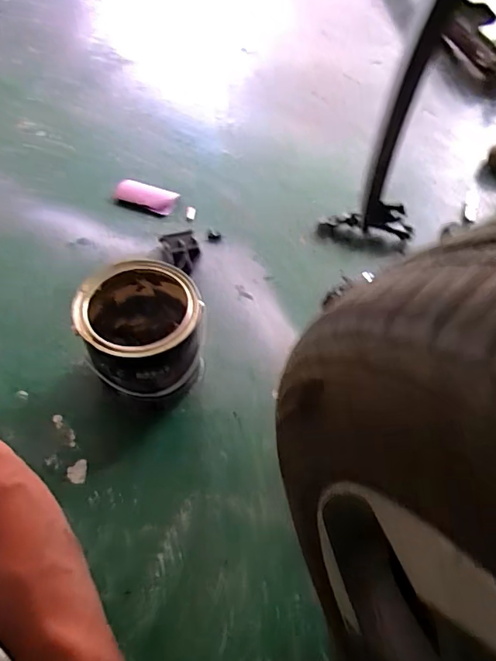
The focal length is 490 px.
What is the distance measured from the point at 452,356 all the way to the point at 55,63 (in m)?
1.404

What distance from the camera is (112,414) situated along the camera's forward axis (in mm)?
723

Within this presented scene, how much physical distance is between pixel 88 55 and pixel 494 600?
4.842 ft

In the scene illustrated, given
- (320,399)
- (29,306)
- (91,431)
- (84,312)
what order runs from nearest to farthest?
(320,399), (84,312), (91,431), (29,306)

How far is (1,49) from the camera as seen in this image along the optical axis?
4.253 ft

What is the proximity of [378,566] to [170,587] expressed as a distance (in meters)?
0.345

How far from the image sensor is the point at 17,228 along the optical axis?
92.6cm

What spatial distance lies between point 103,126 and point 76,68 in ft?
0.805

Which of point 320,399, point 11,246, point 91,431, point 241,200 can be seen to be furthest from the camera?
point 241,200

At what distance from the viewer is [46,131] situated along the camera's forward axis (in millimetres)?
1087

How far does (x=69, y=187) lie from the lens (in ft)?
3.310

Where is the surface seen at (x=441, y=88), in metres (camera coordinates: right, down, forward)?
(0.537, -0.671, 1.383)

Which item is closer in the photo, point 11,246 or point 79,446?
point 79,446

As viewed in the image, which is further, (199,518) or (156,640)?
(199,518)

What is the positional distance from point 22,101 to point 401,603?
48.51 inches

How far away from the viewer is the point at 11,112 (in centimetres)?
112.9

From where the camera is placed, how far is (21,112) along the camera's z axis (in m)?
1.121

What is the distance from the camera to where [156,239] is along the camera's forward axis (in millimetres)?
934

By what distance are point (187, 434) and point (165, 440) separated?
33 mm

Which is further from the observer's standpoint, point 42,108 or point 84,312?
point 42,108

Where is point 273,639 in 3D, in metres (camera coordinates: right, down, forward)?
(0.030, 0.362, 0.566)

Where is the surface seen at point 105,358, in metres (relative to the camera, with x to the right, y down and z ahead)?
(-0.176, 0.035, 0.614)

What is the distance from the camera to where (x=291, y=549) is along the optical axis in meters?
0.621
